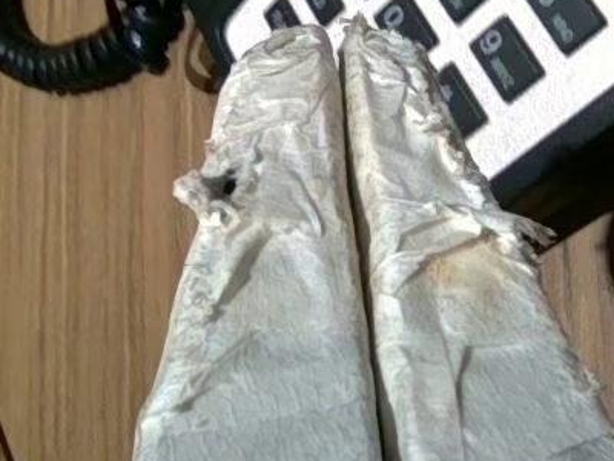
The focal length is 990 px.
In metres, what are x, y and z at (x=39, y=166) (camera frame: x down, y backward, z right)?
(-0.021, -0.329, -0.091)

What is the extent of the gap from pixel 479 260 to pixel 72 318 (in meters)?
0.244

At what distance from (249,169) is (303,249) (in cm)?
1.2

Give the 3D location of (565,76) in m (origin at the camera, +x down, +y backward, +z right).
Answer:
(-0.030, -0.192, 0.049)

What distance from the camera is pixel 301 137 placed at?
9.9cm

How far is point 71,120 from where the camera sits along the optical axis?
0.322m

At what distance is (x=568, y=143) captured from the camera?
19.2cm

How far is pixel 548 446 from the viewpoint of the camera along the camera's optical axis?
78 millimetres

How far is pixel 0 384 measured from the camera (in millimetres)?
328

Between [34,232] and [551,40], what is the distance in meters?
0.199

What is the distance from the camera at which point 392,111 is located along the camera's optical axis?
0.104m

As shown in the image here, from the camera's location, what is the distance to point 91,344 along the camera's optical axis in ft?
1.019

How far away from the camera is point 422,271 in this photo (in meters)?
0.089

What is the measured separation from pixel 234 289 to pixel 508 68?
12.7 centimetres

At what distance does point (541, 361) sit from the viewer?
8.4 cm

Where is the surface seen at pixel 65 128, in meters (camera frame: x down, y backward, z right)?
(-0.034, -0.323, -0.081)

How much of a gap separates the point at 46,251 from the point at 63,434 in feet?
0.191

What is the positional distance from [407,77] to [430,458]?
0.047 meters
